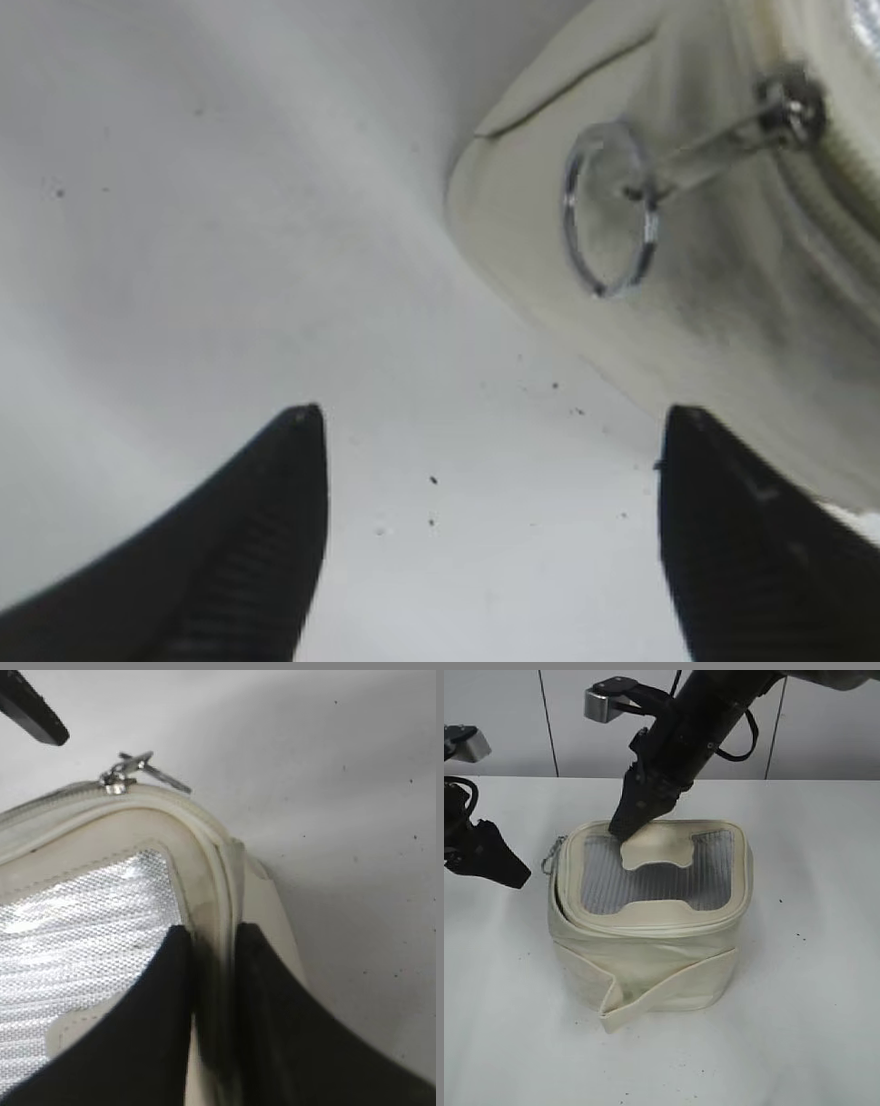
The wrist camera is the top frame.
- the slider located at (790, 111) above/below tool axis (wrist cam): Up: 0.056 metres.
- end effector approach distance the slider located at (790, 111): 0.006 metres.
- lateral correction for the slider located at (790, 111): Right: 0.039 metres.
